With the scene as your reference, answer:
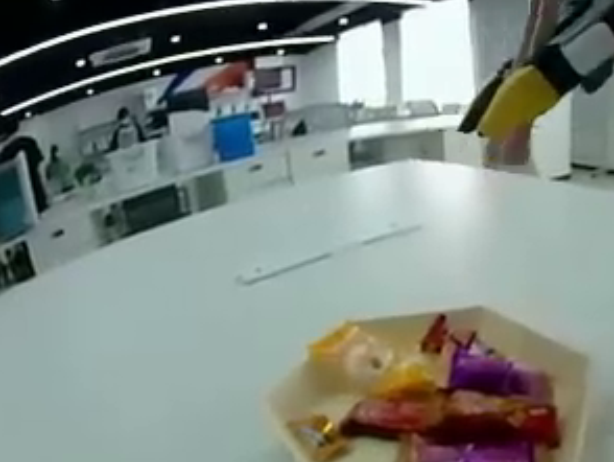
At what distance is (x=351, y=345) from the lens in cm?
32.1

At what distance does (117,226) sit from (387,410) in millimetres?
3195

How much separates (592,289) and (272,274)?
40.2 cm

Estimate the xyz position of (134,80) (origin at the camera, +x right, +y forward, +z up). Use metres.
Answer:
(-3.043, 6.785, 2.577)

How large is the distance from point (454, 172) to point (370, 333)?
884 millimetres

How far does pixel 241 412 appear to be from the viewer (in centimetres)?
32.2

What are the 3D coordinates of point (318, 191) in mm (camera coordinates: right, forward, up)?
(26, 1114, 99)

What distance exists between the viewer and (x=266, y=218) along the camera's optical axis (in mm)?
934

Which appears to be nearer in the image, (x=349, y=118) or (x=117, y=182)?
(x=117, y=182)

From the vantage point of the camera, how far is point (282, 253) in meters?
0.67

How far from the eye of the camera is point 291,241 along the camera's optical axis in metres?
0.73

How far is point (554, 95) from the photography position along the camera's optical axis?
0.21 m

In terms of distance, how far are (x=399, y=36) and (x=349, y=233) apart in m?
6.11

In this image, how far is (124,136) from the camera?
18.320 feet

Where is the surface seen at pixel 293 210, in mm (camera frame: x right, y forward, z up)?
(-30, 947, 45)

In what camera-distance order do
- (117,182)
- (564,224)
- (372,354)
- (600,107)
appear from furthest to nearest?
(600,107) > (117,182) > (564,224) > (372,354)

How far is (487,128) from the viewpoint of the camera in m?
0.23

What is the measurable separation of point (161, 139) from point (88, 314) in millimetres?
1976

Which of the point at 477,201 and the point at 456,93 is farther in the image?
the point at 456,93

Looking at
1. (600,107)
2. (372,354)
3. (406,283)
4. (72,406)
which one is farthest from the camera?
(600,107)

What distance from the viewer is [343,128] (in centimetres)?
399.4

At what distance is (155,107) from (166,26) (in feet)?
4.81

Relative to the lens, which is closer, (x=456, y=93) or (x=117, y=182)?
(x=117, y=182)
